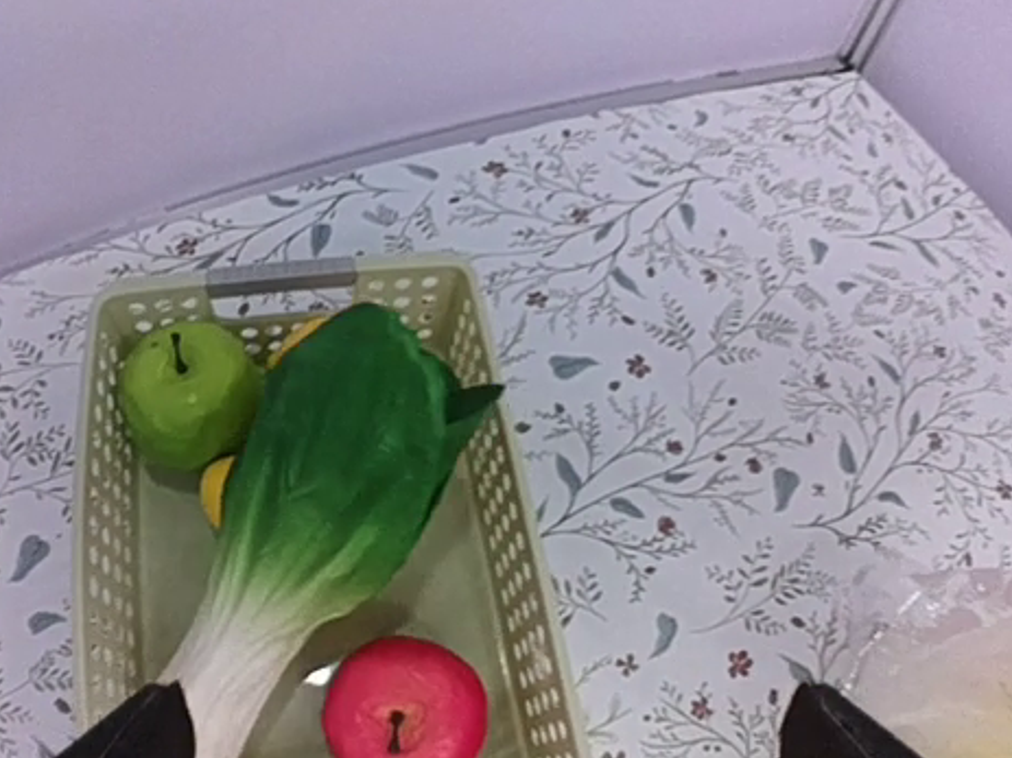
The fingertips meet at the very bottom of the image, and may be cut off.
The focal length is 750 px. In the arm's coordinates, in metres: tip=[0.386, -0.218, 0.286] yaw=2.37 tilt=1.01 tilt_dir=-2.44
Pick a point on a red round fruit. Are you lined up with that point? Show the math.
Red round fruit: at (407, 702)
Where the gripper would land if lowered vertically: (409, 755)
Gap right in the picture ≈ -0.001 m
Gap up in the picture ≈ 0.023 m
Picture right, in the arm's axes = (cos(yaw), sin(yaw)) = (cos(2.37), sin(2.37)) = (-0.717, 0.697)
Picture up, in the arm's axes = (-sin(yaw), cos(yaw)) = (-0.697, -0.717)
Move = gap right * picture right + gap up * picture up = -0.001 * (-0.717, 0.697) + 0.023 * (-0.697, -0.717) = (-0.015, -0.017) m
Goal = tip + move = (0.386, -0.218) + (-0.015, -0.017) = (0.371, -0.235) m
Length of the move = sqrt((-0.015)^2 + (-0.017)^2) = 0.023 m
Lined up (within 0.02 m)? 0.023 >= 0.02, so no
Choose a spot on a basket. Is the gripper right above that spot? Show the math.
Basket: at (475, 593)
Where the gripper would land if lowered vertically: (409, 755)
Gap right in the picture ≈ 0.037 m
Gap up in the picture ≈ 0.089 m
Picture right, in the arm's axes = (cos(yaw), sin(yaw)) = (cos(2.37), sin(2.37)) = (-0.717, 0.697)
Picture up, in the arm's axes = (-sin(yaw), cos(yaw)) = (-0.697, -0.717)
Move = gap right * picture right + gap up * picture up = 0.037 * (-0.717, 0.697) + 0.089 * (-0.697, -0.717) = (-0.089, -0.038) m
Goal = tip + move = (0.386, -0.218) + (-0.089, -0.038) = (0.297, -0.256) m
Length of the move = sqrt((-0.089)^2 + (-0.038)^2) = 0.097 m
Lined up (within 0.02 m)? 0.097 >= 0.02, so no
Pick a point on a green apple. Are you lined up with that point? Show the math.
Green apple: at (193, 385)
Where the gripper would land if lowered vertically: (409, 755)
Gap right in the picture ≈ -0.116 m
Gap up in the picture ≈ 0.168 m
Picture right, in the arm's axes = (cos(yaw), sin(yaw)) = (cos(2.37), sin(2.37)) = (-0.717, 0.697)
Picture up, in the arm's axes = (-sin(yaw), cos(yaw)) = (-0.697, -0.717)
Move = gap right * picture right + gap up * picture up = -0.116 * (-0.717, 0.697) + 0.168 * (-0.697, -0.717) = (-0.034, -0.201) m
Goal = tip + move = (0.386, -0.218) + (-0.034, -0.201) = (0.352, -0.419) m
Length of the move = sqrt((-0.034)^2 + (-0.201)^2) = 0.204 m
Lined up (within 0.02 m)? 0.204 >= 0.02, so no
